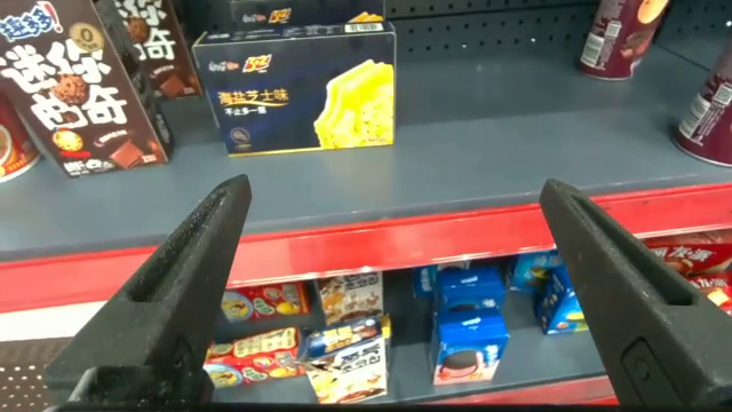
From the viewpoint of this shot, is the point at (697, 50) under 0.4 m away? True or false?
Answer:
false
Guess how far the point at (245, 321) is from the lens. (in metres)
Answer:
0.662 m
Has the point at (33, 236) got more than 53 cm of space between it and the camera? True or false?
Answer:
false
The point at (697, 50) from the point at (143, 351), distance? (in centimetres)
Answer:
71.1 cm
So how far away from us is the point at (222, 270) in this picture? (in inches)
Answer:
4.1 in
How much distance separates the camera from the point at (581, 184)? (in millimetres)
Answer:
318 mm
